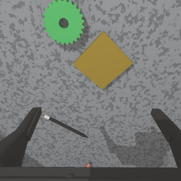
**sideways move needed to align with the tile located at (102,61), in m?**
0.017 metres to the right or so.

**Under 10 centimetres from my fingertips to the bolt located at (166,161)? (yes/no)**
no

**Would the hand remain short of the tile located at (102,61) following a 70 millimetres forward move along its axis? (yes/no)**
yes

